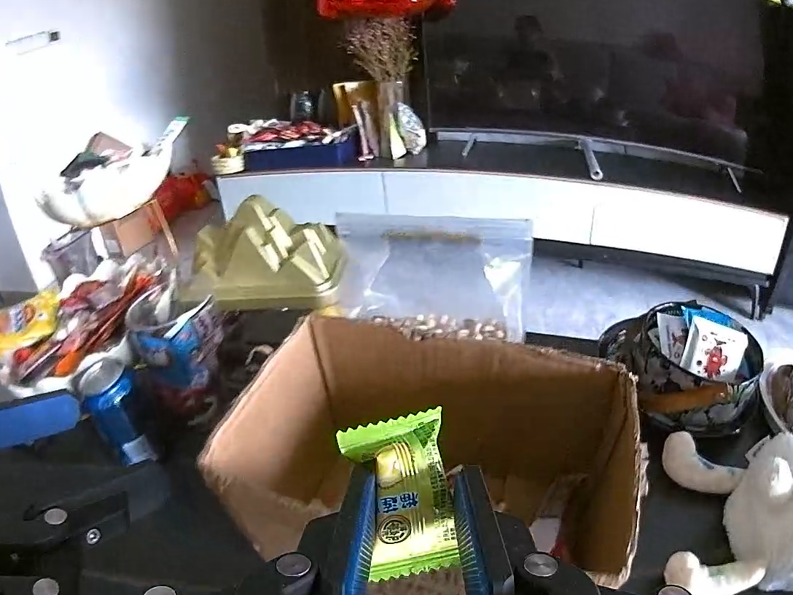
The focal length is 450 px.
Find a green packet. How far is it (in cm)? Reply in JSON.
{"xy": [414, 499], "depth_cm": 11.7}
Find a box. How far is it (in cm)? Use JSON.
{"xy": [544, 421], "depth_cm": 31.1}
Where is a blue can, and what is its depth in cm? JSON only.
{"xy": [110, 397], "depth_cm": 34.4}
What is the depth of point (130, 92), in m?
1.829
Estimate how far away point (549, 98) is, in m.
1.262
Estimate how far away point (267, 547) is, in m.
0.277
